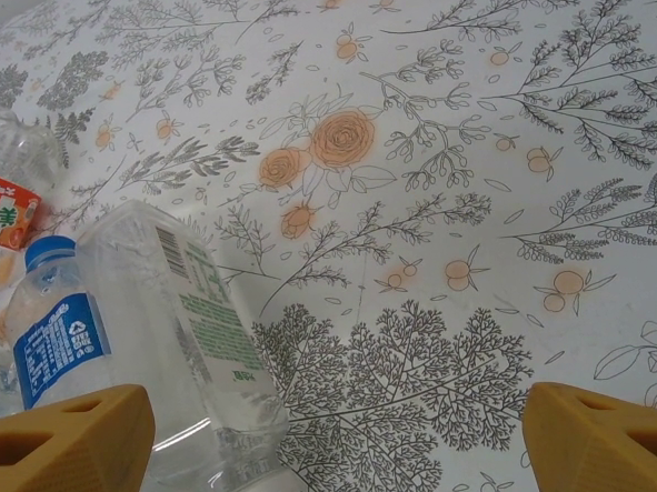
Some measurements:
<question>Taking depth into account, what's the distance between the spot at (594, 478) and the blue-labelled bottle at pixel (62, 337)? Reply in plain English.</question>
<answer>About 21.3 cm.</answer>
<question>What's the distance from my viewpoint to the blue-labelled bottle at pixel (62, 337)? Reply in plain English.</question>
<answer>Approximately 20.3 cm.</answer>
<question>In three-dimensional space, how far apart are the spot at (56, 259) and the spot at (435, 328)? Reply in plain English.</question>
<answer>Roughly 21.7 cm.</answer>
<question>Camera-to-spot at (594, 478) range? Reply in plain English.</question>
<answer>7.0 cm, roughly.</answer>
